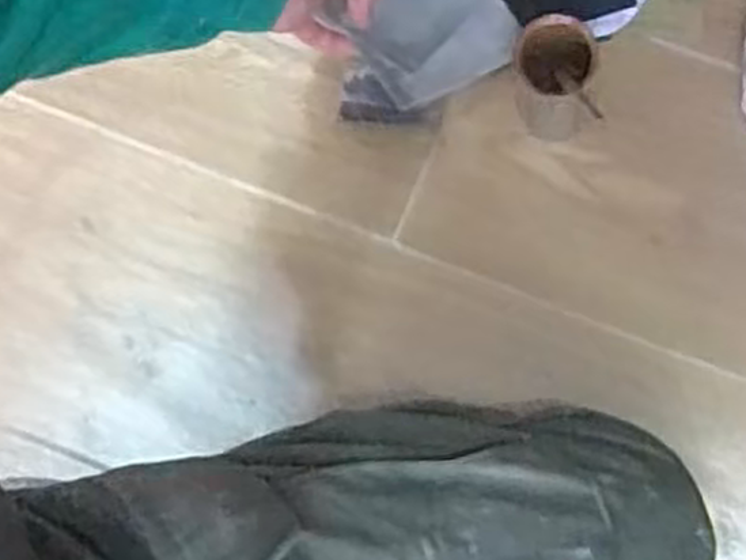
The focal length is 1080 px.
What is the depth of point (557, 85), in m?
0.68
